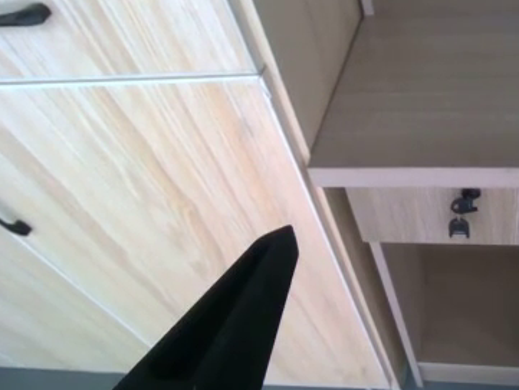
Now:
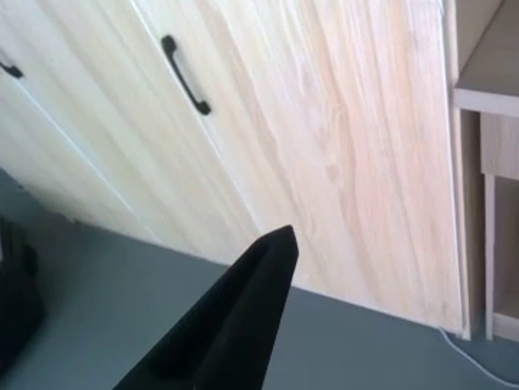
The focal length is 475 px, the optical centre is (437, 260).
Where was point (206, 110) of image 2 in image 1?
[24, 230]
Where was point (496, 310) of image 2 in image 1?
[419, 359]
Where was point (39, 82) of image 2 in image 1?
out of view
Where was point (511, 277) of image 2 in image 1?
[428, 319]
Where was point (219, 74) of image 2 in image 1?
[27, 189]
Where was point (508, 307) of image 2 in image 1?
[430, 353]
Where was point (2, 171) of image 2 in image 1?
out of view
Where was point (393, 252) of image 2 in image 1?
[293, 332]
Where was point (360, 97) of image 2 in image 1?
[204, 191]
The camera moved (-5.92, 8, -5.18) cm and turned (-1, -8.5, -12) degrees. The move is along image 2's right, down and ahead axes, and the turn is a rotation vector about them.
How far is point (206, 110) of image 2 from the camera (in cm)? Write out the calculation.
In image 1: (24, 230)
Lens distortion: too large to triangulate
Estimated depth ≈ 71.3 cm
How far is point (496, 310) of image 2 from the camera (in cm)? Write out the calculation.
In image 1: (419, 359)
Lens distortion: small
Corrected for the turn = (419, 359) rotated by (1, 8.5, 12) degrees = (470, 352)
Shift in y = 352 − 310 = 42 px
Pixels from centre = 352 − 260 = 92 px
Depth = (focal length × move down − pixels from centre × move ahead) ÷ shift = (475 × 8 − 92 × (-5.18)) ÷ 42 = (3800 − (-476.56)) ÷ 42 = 4276.56 ÷ 42 = 101.8 cm
